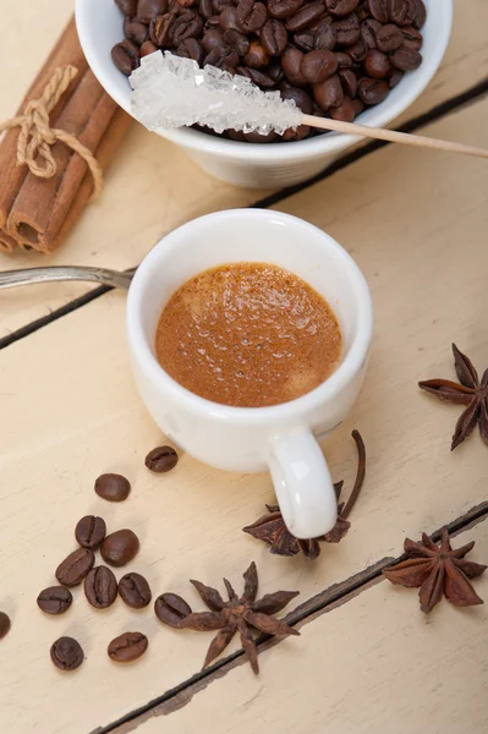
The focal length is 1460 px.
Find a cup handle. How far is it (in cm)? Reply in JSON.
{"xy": [303, 485], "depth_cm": 34.9}
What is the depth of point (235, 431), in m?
0.359
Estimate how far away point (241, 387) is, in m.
0.384
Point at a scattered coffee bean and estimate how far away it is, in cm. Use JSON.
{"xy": [100, 587], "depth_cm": 38.4}
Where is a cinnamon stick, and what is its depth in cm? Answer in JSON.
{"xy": [70, 166], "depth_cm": 43.3}
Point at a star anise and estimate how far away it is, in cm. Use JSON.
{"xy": [312, 546], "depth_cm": 38.7}
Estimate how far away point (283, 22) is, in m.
0.407
